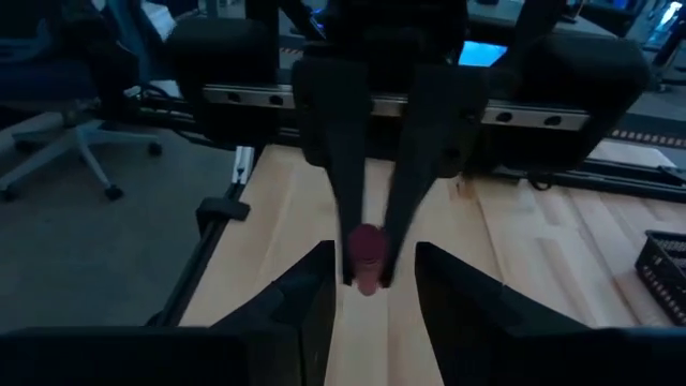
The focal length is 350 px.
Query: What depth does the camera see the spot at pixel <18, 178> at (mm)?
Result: 1518
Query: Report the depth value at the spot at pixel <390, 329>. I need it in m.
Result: 0.345
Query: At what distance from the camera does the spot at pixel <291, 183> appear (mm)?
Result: 496
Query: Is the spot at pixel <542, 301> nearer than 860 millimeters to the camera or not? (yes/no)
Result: Yes
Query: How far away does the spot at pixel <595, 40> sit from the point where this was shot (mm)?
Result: 134
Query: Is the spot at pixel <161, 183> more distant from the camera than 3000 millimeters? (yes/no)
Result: No
